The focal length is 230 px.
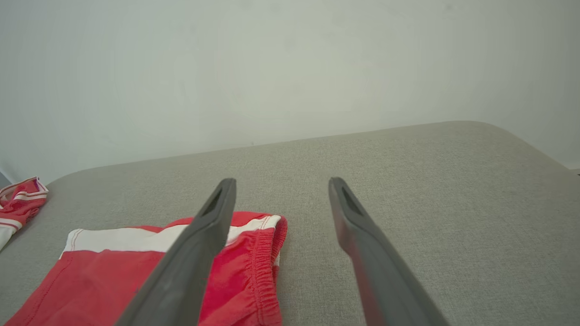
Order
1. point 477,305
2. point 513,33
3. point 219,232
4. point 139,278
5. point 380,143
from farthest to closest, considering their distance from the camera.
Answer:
point 513,33 > point 380,143 > point 139,278 > point 477,305 > point 219,232

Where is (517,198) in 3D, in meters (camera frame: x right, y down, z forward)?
(0.275, 0.043, 0.273)

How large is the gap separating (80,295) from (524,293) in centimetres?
42.1

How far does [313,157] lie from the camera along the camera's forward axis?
1.333 ft

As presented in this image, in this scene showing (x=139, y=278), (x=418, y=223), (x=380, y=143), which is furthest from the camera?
(x=380, y=143)

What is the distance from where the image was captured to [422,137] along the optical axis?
0.42 metres

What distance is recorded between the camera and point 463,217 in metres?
0.26

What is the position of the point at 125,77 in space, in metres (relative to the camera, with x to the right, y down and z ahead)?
(-0.426, -0.222, 0.587)

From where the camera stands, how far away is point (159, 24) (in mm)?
518

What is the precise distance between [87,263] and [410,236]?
365 mm

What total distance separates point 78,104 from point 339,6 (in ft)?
2.42

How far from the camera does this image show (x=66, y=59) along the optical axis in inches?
22.36

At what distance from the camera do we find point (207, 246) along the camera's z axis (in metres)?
0.08

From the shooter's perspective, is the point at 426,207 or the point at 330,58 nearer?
the point at 426,207

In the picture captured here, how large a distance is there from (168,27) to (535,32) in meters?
0.82

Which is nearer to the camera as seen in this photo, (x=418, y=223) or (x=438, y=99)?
(x=418, y=223)

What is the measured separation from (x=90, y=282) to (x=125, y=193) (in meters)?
0.20

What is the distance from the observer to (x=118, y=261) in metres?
0.25

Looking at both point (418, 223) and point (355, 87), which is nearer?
point (418, 223)

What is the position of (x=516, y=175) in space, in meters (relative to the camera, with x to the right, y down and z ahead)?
(0.306, 0.017, 0.305)

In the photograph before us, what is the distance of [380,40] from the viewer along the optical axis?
51.0 cm

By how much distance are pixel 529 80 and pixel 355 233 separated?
29.60 inches

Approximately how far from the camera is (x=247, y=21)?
0.51 m
